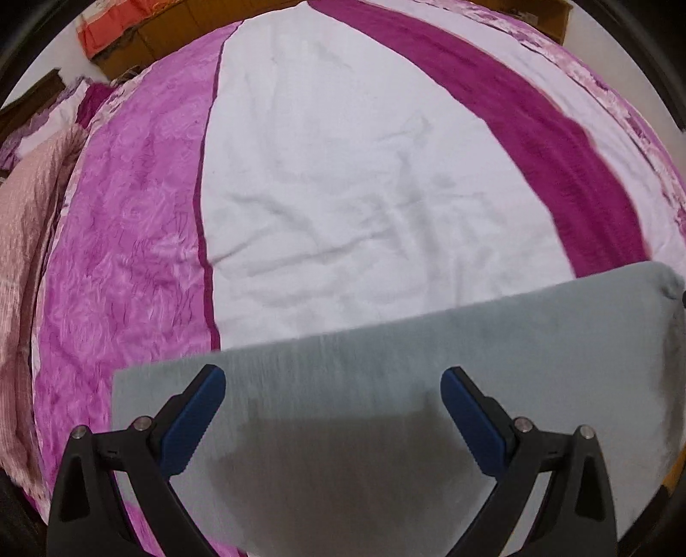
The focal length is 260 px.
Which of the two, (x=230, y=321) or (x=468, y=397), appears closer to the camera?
(x=468, y=397)

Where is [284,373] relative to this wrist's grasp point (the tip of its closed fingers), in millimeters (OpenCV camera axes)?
(-29, 16, 27)

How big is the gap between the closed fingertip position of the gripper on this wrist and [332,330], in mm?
32

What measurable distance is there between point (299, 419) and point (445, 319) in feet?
0.354

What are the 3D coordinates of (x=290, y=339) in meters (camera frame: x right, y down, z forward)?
(-0.027, 0.030, 0.165)

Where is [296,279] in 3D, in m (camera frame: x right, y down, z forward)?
(-0.024, -0.008, 0.175)

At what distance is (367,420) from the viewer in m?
0.139

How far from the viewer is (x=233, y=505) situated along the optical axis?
0.423ft

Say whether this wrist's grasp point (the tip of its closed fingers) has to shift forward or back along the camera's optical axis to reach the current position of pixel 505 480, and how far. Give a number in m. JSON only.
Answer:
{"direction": "back", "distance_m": 0.089}

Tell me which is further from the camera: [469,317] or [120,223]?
[120,223]

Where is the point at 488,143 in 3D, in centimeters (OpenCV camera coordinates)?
(14.2, -13.5, 17.9)

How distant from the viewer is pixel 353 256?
0.564 feet

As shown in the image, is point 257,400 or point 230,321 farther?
point 230,321

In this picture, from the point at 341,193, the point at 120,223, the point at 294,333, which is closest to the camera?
the point at 294,333

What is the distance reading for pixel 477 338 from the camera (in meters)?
0.140

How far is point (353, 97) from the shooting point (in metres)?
0.222

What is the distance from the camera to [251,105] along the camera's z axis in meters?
0.247

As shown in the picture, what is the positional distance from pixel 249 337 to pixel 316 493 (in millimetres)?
114

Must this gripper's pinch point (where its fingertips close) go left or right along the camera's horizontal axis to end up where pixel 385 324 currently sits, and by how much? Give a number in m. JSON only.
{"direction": "right", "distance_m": 0.033}

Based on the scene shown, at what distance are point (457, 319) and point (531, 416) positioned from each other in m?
0.086

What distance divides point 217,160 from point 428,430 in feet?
0.952

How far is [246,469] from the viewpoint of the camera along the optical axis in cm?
13.9

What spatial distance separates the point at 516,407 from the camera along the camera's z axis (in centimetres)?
12.1

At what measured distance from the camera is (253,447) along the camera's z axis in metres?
0.144

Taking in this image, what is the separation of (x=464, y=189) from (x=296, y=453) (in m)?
0.217

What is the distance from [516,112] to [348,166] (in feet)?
0.712

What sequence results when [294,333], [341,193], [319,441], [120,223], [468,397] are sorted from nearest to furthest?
[468,397] → [319,441] → [294,333] → [341,193] → [120,223]
